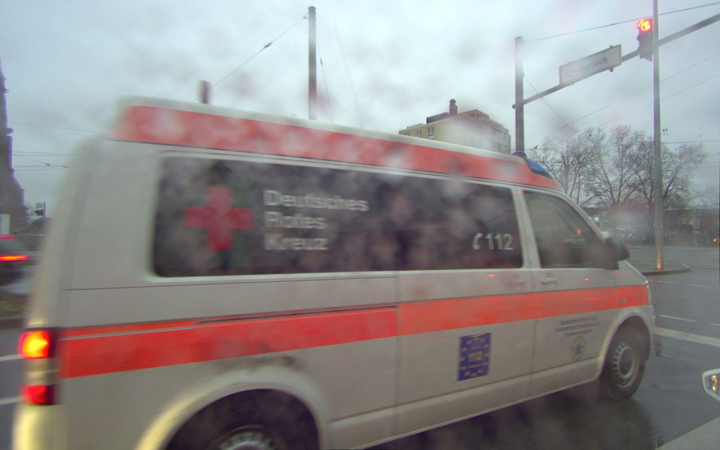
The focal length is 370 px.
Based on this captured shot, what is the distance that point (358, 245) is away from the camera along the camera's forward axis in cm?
212

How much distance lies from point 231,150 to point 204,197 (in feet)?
0.79

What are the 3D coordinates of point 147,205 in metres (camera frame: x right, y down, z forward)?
(-0.97, -0.10, 1.65)

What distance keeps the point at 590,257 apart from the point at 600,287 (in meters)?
0.29

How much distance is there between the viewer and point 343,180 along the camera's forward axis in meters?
2.11

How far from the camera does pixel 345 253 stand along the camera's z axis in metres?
2.07

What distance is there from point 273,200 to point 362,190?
61 centimetres

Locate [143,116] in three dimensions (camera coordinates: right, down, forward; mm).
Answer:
(-1008, -492, 1701)

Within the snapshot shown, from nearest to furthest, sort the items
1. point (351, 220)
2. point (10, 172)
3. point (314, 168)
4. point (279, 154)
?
point (10, 172)
point (279, 154)
point (314, 168)
point (351, 220)

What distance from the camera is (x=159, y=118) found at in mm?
1746

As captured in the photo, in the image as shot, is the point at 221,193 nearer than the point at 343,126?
Yes

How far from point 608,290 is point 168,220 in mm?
3435

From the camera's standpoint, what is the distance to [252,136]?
1870mm

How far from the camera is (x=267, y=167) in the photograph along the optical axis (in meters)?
1.88

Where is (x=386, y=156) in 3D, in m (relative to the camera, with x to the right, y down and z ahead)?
(0.15, -0.43, 2.34)

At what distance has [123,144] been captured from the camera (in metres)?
1.63

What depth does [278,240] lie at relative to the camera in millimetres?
1701

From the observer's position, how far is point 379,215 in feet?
7.05

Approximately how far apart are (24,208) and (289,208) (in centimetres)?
101

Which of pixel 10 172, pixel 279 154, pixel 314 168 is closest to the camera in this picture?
pixel 10 172

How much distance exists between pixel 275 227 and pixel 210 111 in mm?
613

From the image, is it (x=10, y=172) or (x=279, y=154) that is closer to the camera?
(x=10, y=172)

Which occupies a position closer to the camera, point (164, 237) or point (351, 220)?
point (164, 237)
